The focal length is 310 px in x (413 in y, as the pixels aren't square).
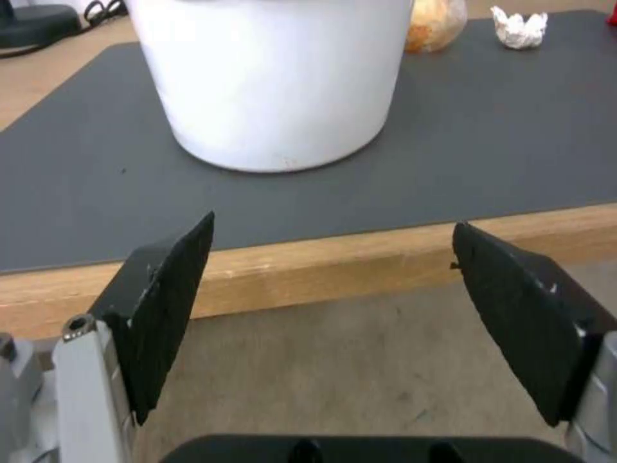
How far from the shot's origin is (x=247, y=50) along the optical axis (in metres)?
0.162

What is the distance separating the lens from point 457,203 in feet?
0.629

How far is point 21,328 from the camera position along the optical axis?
0.163 metres

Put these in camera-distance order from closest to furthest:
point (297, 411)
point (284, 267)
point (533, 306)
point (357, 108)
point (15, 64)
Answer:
point (533, 306) → point (284, 267) → point (357, 108) → point (15, 64) → point (297, 411)

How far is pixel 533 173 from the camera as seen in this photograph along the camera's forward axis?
0.683ft

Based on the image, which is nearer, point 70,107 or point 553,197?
point 553,197

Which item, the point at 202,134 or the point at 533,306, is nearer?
the point at 533,306

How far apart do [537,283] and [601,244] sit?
0.152 meters

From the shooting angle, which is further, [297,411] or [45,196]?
[297,411]

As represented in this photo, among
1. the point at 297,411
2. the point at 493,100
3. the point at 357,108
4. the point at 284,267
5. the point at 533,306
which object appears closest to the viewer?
the point at 533,306

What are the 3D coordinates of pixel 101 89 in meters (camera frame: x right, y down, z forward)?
(-0.221, -0.115, 0.333)

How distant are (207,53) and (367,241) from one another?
0.116m

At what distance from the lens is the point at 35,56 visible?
1.466 ft

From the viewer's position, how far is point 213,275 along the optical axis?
0.167 metres

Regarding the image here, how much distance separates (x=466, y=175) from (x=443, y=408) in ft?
2.882

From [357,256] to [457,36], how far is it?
36.9 cm

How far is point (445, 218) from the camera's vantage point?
18.4 centimetres

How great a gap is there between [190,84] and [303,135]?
0.071 meters

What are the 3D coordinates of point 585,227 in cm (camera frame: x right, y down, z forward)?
(16.0, -0.2, 17.9)

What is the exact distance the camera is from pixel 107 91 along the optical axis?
0.327 meters

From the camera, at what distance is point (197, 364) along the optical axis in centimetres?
105.6

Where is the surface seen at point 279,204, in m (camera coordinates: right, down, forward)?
(-0.018, -0.013, 0.195)

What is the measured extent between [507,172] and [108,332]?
9.23 inches
